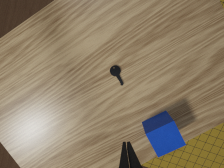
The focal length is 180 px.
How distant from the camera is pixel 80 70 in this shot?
410 mm

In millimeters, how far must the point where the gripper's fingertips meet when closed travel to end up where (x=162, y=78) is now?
291

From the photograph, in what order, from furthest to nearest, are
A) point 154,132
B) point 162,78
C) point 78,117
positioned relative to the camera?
1. point 78,117
2. point 162,78
3. point 154,132

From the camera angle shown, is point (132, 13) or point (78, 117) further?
point (78, 117)

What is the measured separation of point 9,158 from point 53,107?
4.299 ft

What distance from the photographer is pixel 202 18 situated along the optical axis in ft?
1.244

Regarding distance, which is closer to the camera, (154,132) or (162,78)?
(154,132)

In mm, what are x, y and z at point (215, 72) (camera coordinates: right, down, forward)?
(234, -27, 401)

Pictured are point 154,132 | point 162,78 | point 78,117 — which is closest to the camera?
point 154,132

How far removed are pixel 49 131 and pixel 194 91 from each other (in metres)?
0.362

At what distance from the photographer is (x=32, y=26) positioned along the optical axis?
394 millimetres

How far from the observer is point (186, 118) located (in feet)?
1.394

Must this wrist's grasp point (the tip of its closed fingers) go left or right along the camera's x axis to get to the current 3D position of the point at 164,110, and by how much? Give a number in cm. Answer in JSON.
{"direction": "right", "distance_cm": 11.4}

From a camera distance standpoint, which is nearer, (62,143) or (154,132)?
(154,132)

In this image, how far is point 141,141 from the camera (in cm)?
44.0

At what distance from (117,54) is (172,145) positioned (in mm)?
227

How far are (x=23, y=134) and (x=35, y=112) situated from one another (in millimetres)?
68

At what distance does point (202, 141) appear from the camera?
436 millimetres

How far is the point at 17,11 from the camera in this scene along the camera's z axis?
1.189 metres

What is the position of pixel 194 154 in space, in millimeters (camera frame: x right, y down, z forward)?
(205, 177, 443)

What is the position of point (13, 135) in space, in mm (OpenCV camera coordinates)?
(-249, 131, 449)

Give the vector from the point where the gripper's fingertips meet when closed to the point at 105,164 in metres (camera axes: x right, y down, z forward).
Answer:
(-0.027, 0.157, 0.313)

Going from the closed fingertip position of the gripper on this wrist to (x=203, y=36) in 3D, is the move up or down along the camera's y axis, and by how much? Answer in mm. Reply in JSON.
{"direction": "up", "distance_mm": 153}

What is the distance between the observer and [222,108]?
0.417 metres

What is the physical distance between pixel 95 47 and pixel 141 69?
11.7cm

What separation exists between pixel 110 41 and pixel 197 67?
0.204m

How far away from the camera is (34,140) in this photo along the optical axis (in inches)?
17.71
